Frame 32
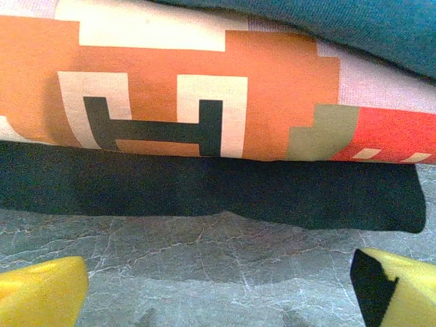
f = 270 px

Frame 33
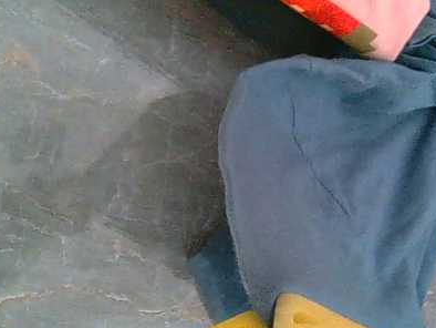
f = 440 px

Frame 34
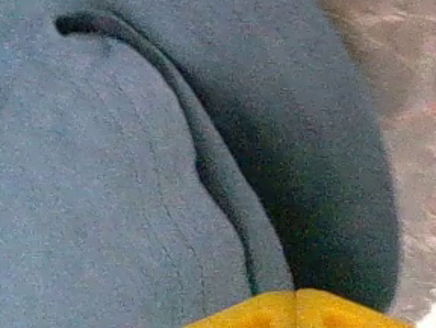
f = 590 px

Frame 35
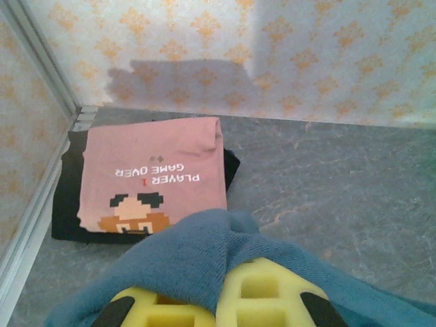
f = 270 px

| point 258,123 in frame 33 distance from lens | 20.8 cm |
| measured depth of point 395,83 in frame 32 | 8.4 cm |
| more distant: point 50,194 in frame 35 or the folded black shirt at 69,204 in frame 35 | Point 50,194 in frame 35 |
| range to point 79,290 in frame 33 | 26.7 cm |
